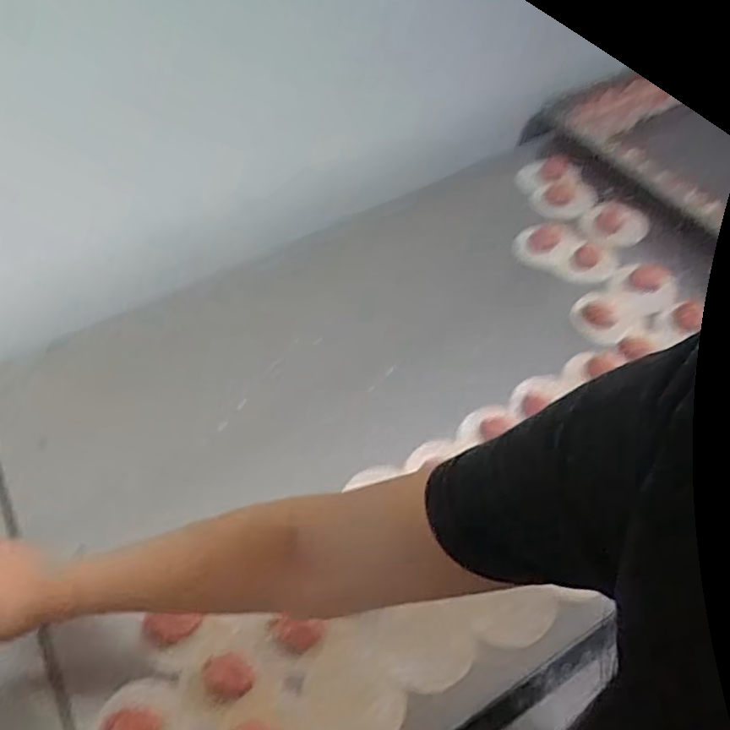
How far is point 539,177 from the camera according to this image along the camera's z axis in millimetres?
917

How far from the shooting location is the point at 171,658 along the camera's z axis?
0.561m

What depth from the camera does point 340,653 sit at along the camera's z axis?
1.832 feet

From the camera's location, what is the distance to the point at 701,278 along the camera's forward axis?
0.786 meters

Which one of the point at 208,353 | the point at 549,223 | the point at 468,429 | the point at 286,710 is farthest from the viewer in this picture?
the point at 549,223

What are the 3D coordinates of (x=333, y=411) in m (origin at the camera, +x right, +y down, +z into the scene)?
(-0.038, 0.055, 0.768)

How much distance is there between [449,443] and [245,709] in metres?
0.308

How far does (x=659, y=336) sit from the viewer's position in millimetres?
733

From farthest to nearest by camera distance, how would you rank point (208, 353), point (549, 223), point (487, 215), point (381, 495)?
point (487, 215) → point (549, 223) → point (208, 353) → point (381, 495)

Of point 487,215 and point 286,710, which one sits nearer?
point 286,710

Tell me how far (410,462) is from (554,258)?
35.0 cm

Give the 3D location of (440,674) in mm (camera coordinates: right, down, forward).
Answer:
(64, 262, 546)

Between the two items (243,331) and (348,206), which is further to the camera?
(348,206)

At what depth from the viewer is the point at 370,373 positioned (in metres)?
0.778

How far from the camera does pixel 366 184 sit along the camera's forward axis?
3.049ft

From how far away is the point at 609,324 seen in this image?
30.03 inches

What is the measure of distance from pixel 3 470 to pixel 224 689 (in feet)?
1.124

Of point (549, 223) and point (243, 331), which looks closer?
point (243, 331)

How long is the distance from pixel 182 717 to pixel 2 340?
2.107 ft

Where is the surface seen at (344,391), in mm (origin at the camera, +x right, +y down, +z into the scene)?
(-25, 32, 766)

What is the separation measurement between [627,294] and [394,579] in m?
0.560

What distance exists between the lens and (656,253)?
827 mm

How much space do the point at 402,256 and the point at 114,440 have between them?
46.8 centimetres
